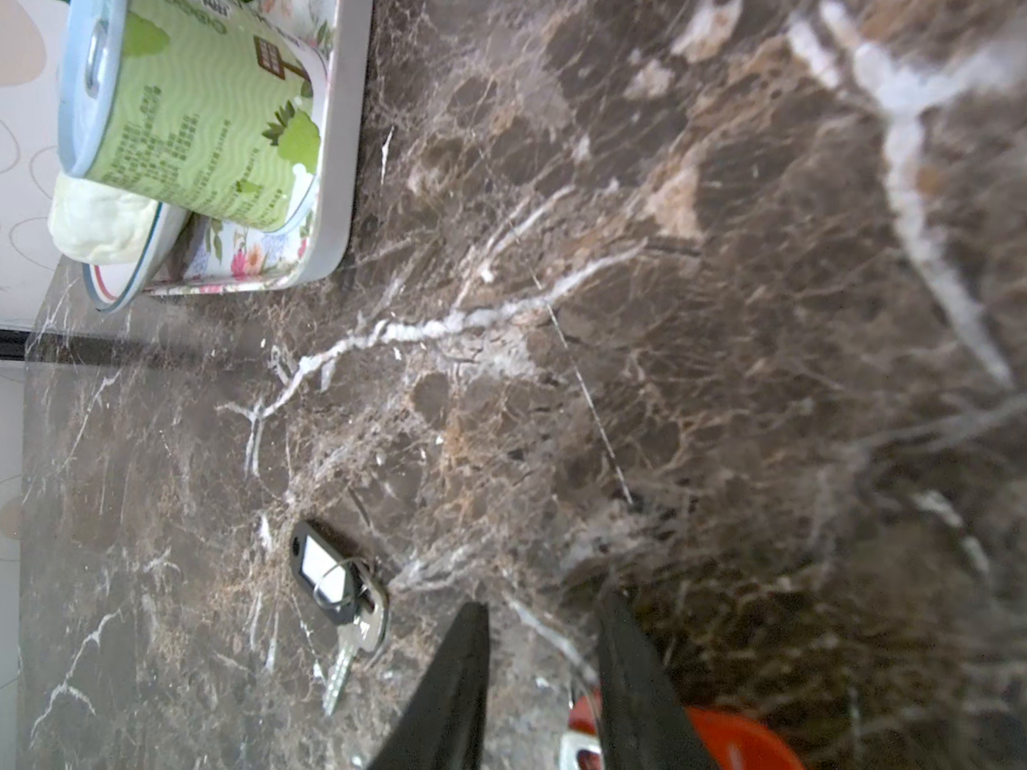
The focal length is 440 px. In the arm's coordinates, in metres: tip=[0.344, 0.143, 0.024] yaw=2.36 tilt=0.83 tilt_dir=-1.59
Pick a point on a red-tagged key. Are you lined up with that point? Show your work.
Red-tagged key: at (582, 729)
Going straight down, the gripper lands at: (570, 603)
Gap right in the picture ≈ 0.003 m
Gap up in the picture ≈ -0.025 m
Picture right, in the arm's axes = (cos(yaw), sin(yaw)) = (cos(2.36), sin(2.36)) = (-0.710, 0.704)
Picture up, in the arm's axes = (-sin(yaw), cos(yaw)) = (-0.704, -0.710)
Move = gap right × picture right + gap up × picture up = 0.003 × (-0.710, 0.704) + (-0.025) × (-0.704, -0.710) = (0.015, 0.020) m
Target = tip + move = (0.344, 0.143) + (0.015, 0.020) = (0.359, 0.163) m
Distance to move = √(0.015² + 0.020²) = 0.025 m
Lined up (within 0.02 m)? 0.025 ≥ 0.02, so no
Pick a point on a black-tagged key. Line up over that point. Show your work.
Black-tagged key: at (331, 574)
Going straight down, the gripper lands at: (570, 603)
Gap right in the picture ≈ -0.093 m
Gap up in the picture ≈ -0.010 m (measured parallel to the ground, though from here the point appears above the landing spot)
Picture right, in the arm's axes = (cos(yaw), sin(yaw)) = (cos(2.36), sin(2.36)) = (-0.710, 0.704)
Picture up, in the arm's axes = (-sin(yaw), cos(yaw)) = (-0.704, -0.710)
Move = gap right × picture right + gap up × picture up = -0.093 × (-0.710, 0.704) + (-0.010) × (-0.704, -0.710) = (0.073, -0.058) m
Target = tip + move = (0.344, 0.143) + (0.073, -0.058) = (0.417, 0.085) m
Distance to move = √(0.073² + (-0.058)²) = 0.093 m
Lined up already (within 0.02 m)? 0.093 ≥ 0.02, so no
